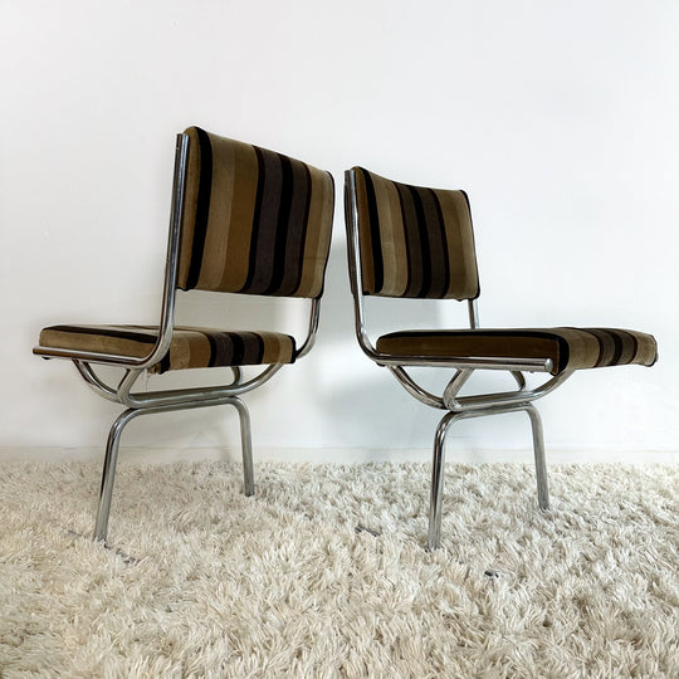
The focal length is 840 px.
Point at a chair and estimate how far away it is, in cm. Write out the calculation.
Location: (225, 255)
Endpoints: (97, 538), (289, 161)
Size in the image = √((289 − 97)² + (538 − 161)²) = 423 px
True size ≈ 82.4 cm
Depth = focal length × true size ÷ size in the image = 840 × 82.4 ÷ 423 = 163.6 cm
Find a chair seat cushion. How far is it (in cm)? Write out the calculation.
Location: (529, 346)
Endpoints: (379, 341), (655, 348)
Size in the image = √((655 − 379)² + (348 − 341)²) = 276 px
True size ≈ 50.0 cm
Depth = focal length × true size ÷ size in the image = 840 × 50.0 ÷ 276 = 152.2 cm
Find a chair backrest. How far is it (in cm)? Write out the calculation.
Location: (253, 220)
Endpoints: (185, 131), (318, 296)
Size in the image = √((318 − 185)² + (296 − 131)²) = 212 px
True size ≈ 42.1 cm
Depth = focal length × true size ÷ size in the image = 840 × 42.1 ÷ 212 = 166.8 cm
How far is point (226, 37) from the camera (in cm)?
226.9
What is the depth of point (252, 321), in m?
2.279
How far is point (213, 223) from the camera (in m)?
1.589
